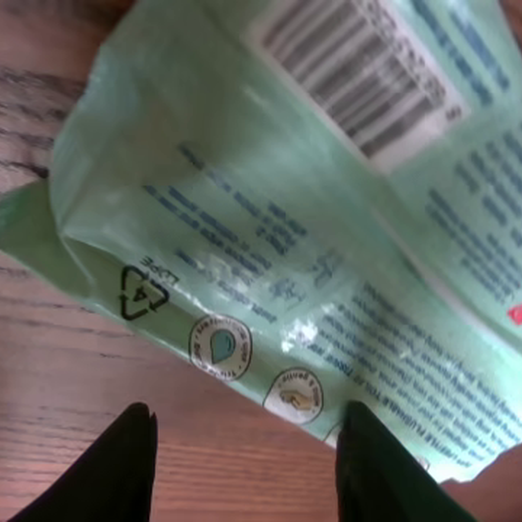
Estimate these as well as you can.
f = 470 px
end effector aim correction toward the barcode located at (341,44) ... right 1.3 centimeters; up 7.1 centimeters
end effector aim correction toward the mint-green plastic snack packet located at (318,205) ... right 1.3 centimeters; up 4.8 centimeters
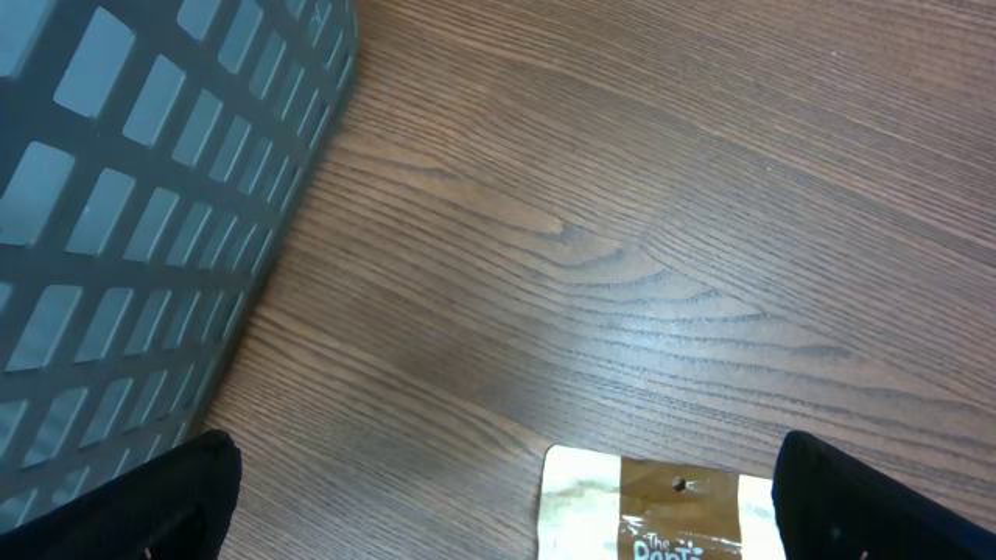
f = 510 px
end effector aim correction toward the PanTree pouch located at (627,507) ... right 7.2 centimeters; down 16.5 centimeters
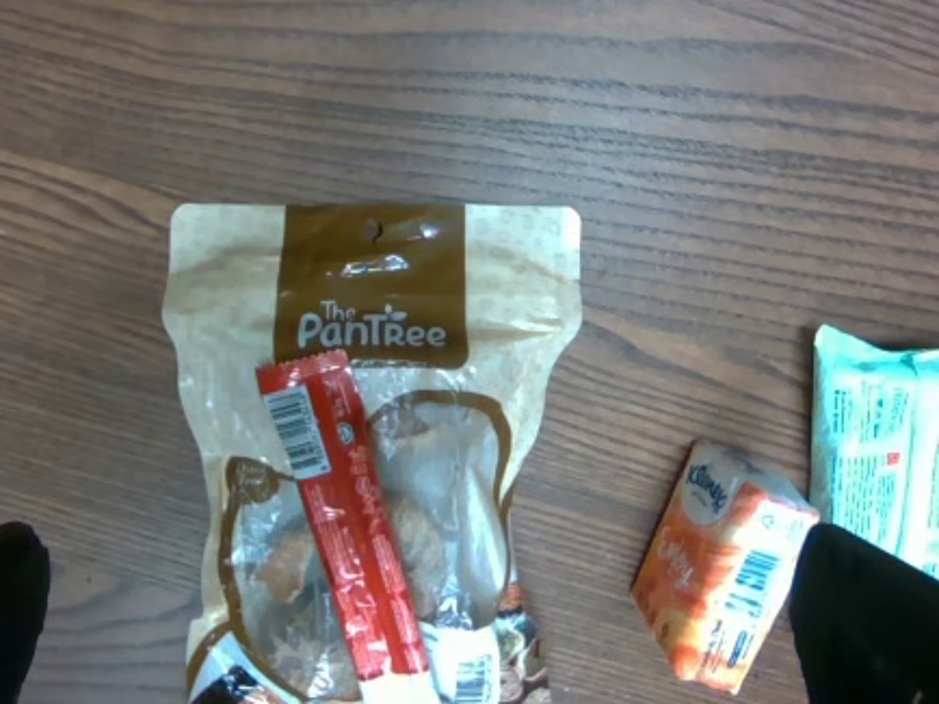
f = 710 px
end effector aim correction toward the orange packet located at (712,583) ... right 10.6 centimeters; down 11.9 centimeters
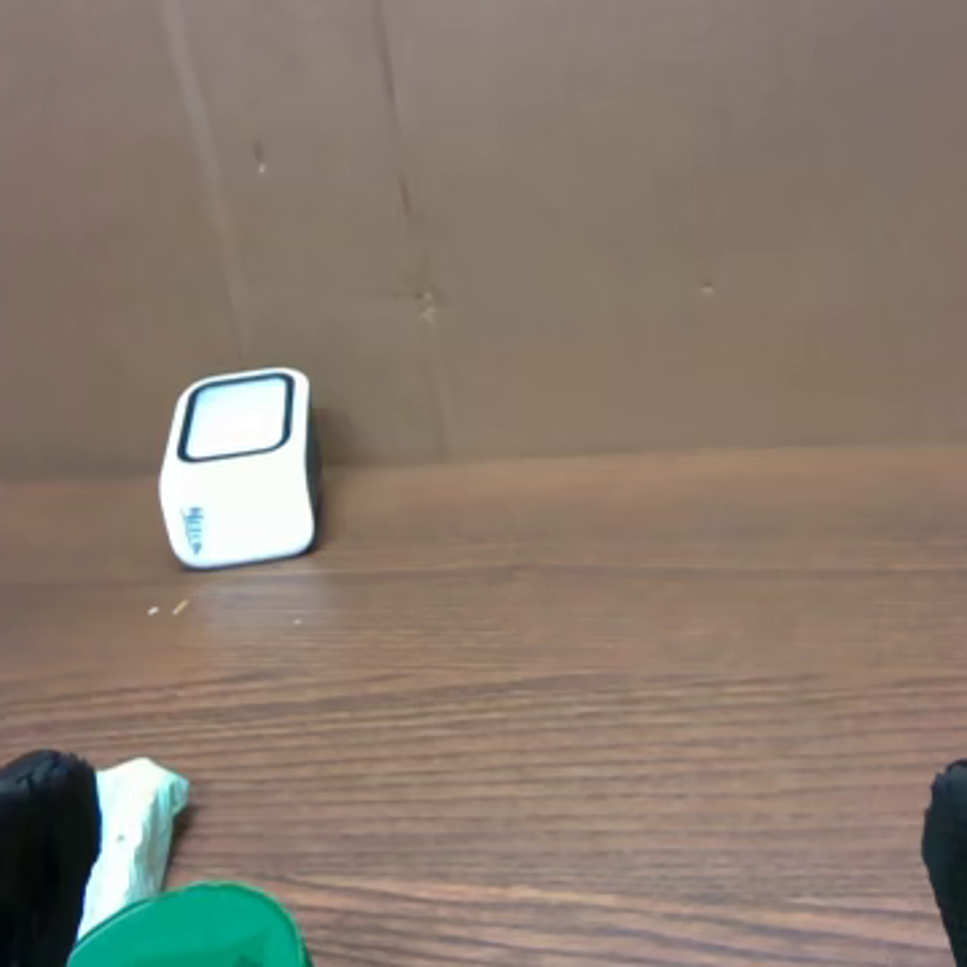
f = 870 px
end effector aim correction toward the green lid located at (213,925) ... left 7.1 centimeters; down 11.0 centimeters
